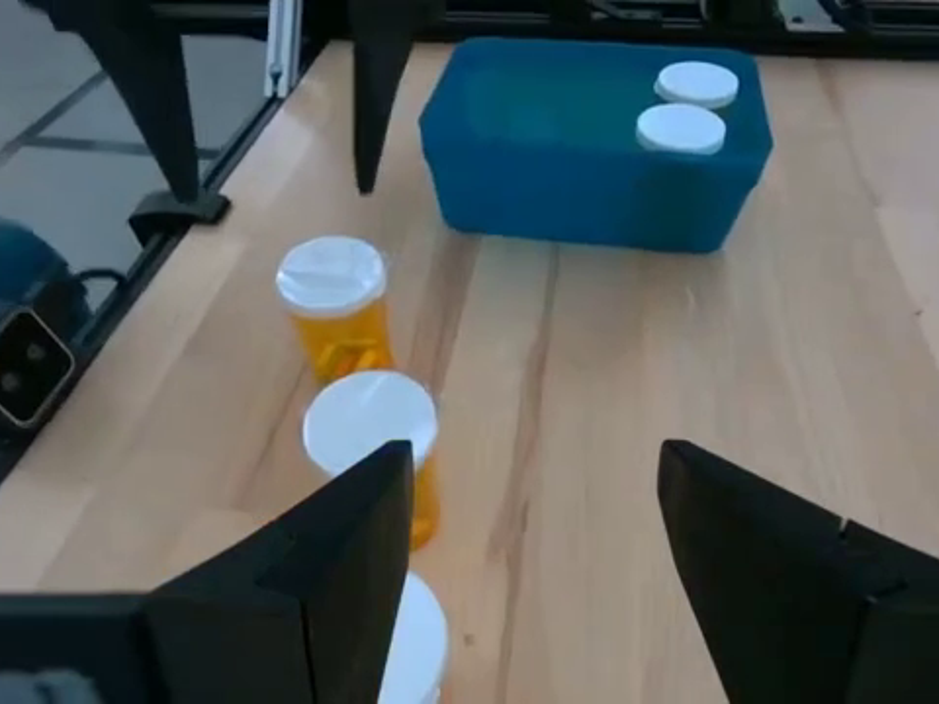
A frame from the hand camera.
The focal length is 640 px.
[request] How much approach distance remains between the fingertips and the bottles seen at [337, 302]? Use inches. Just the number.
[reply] 5.9
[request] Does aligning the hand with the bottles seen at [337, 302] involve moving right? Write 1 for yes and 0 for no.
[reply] 0
